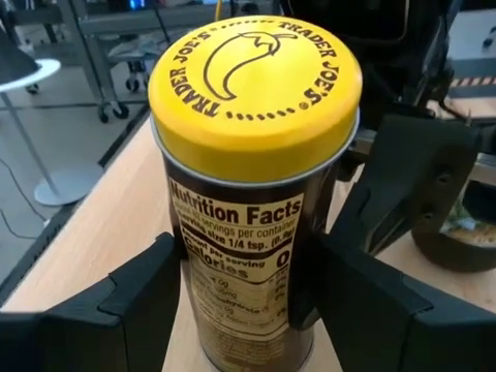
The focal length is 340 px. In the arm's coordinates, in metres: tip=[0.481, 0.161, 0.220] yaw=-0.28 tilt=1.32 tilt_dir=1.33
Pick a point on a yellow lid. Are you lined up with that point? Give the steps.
Yellow lid: pixel (255, 82)
Going straight down, the gripper lands at: (249, 248)
Gap right in the image ≈ 0.006 m
Gap up in the image ≈ -0.011 m, ignoring height (the point only appears above the landing spot because of the viewpoint)
Image right, in the arm's axes = (cos(yaw), sin(yaw)) = (cos(-0.28), sin(-0.28)) = (0.961, -0.276)
Image up, in the arm's axes = (-sin(yaw), cos(yaw)) = (0.276, 0.961)
Move = gap right × image right + gap up × image up = 0.006 × (0.961, -0.276) + (-0.011) × (0.276, 0.961) = (0.003, -0.012) m
Target = tip + move = (0.481, 0.161) + (0.003, -0.012) = (0.484, 0.149) m
Length of the move = √(0.003² + (-0.012)²) = 0.012 m
Lined up (within 0.02 m)? 0.012 < 0.02, so yes
